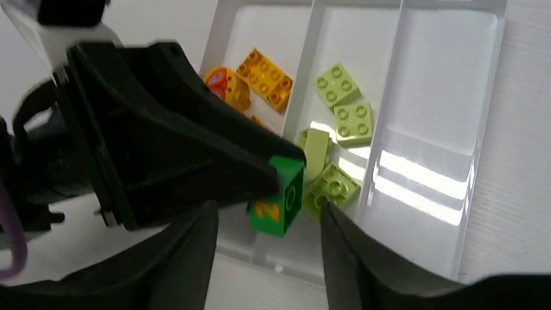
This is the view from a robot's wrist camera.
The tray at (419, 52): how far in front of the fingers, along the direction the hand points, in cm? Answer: 20.9cm.
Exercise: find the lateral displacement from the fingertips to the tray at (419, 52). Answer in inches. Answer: Right 4.9in.
